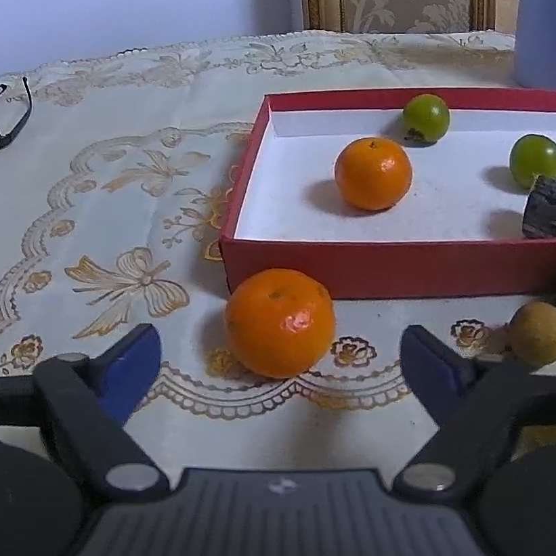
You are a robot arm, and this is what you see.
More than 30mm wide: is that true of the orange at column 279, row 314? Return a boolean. True
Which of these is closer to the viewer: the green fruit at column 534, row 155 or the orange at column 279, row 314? The orange
